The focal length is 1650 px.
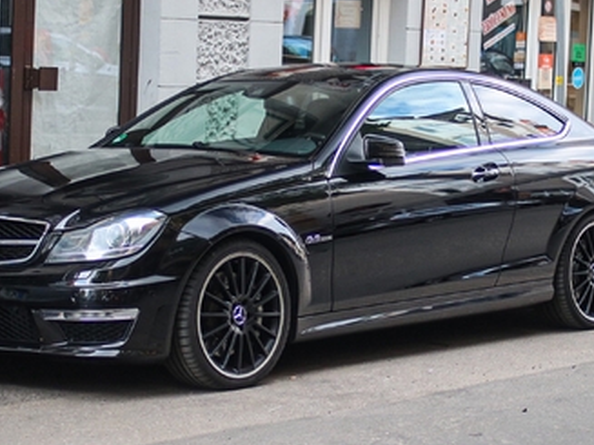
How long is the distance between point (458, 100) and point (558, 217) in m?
0.94

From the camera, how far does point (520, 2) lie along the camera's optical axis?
1691 centimetres

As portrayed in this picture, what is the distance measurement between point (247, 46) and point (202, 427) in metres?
7.44

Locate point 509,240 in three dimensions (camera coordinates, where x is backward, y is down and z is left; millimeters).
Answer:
(-9237, 102, -1195)

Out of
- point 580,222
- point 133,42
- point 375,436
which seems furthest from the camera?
point 133,42

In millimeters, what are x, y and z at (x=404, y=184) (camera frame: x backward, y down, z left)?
(-8545, -198, -557)

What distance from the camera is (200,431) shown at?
692 centimetres

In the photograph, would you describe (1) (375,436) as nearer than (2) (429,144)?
Yes

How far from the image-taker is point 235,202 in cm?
767

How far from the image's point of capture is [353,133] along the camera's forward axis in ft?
27.8

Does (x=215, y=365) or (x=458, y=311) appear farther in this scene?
(x=458, y=311)

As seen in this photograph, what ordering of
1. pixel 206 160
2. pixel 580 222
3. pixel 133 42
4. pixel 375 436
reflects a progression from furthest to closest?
pixel 133 42, pixel 580 222, pixel 206 160, pixel 375 436

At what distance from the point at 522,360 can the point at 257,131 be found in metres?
1.88

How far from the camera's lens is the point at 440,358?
8.85 meters

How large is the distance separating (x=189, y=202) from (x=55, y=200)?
0.63 meters

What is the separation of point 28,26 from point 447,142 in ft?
15.7

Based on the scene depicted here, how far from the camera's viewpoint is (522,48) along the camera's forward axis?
17050 mm

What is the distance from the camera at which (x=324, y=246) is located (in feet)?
26.5

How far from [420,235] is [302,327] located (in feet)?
3.12

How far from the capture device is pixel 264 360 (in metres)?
7.85

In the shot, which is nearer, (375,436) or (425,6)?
(375,436)

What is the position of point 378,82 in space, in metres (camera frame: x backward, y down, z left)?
(-8.86, -0.75, -0.44)

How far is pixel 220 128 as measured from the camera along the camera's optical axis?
8.83 meters
